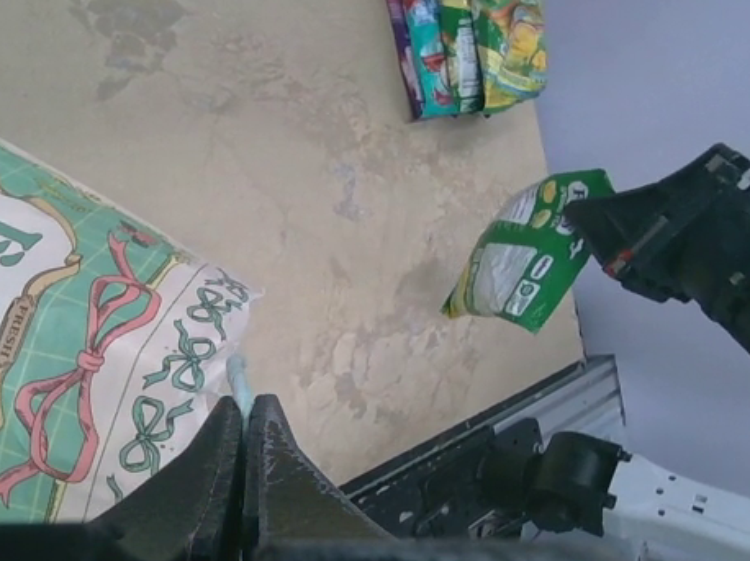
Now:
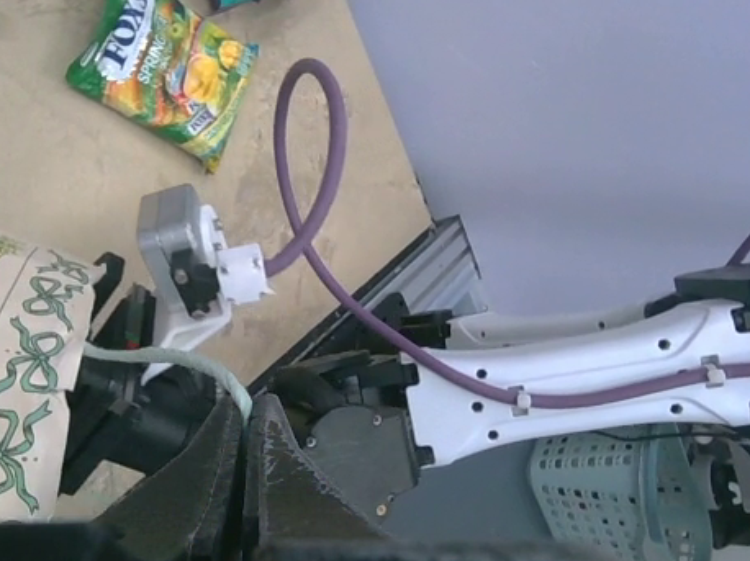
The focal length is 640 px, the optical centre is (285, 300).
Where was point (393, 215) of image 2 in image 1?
[545, 340]
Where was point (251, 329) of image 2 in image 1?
[382, 418]
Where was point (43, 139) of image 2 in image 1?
[241, 205]
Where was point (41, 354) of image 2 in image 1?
moved
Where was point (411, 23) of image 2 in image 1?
[601, 159]
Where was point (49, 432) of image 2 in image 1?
moved
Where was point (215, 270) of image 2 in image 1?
moved
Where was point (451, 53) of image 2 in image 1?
hidden
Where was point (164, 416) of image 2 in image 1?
hidden
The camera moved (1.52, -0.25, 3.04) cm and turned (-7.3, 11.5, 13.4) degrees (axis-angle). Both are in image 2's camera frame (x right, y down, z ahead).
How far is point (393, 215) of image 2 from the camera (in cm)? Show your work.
Match in image 1: (545, 340)
Lens distortion: small
Without the rotation = (545, 340) rotated by (7.3, -11.5, -13.4) degrees = (400, 215)
Parallax in x = 400 − 393 = 7 px, too small to triangulate
Estimated depth ≈ 80.3 cm
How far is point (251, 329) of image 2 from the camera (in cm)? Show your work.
Match in image 1: (382, 418)
Lens distortion: small
Without the rotation = (382, 418) rotated by (7.3, -11.5, -13.4) degrees = (268, 325)
Parallax in x = 268 − 251 = 17 px
Pixels from centre = 268 − 285 = -17 px
Depth = (focal length × move right − pixels from centre × move ahead) ÷ parallax = (640 × 1.52 − (-17) × 3.04) ÷ 17 = (972.8 − (-51.68)) ÷ 17 = 1024.48 ÷ 17 = 60.3 cm
